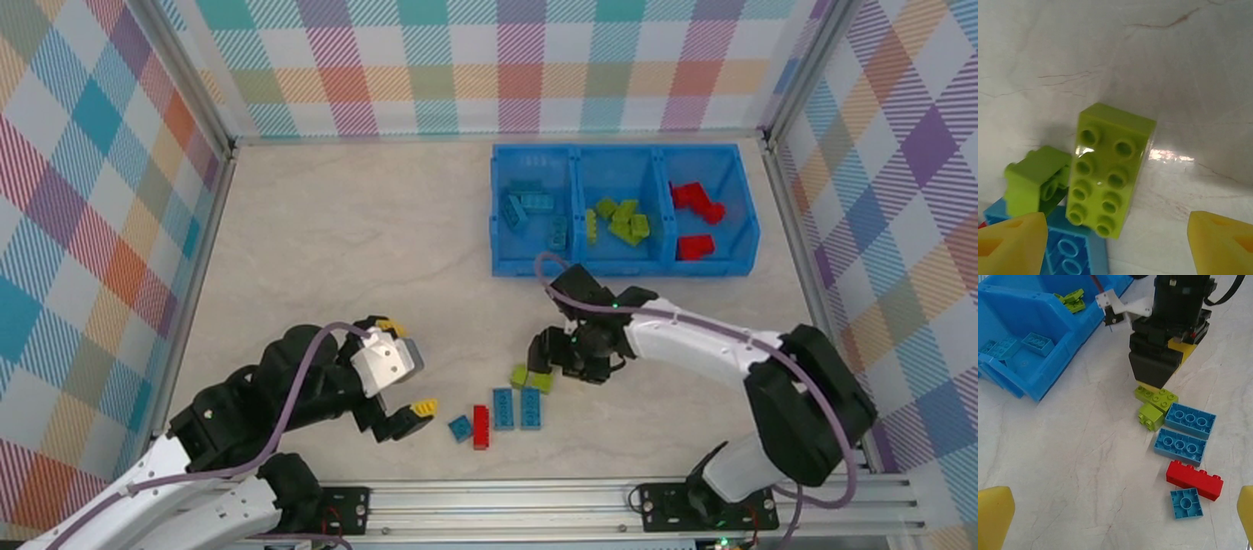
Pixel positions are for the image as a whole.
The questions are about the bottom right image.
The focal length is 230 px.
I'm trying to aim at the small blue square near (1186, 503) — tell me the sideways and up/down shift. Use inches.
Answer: Jog 2.9 inches to the right and 5.5 inches down.
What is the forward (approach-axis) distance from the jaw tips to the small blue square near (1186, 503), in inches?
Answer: It's 4.8 inches.
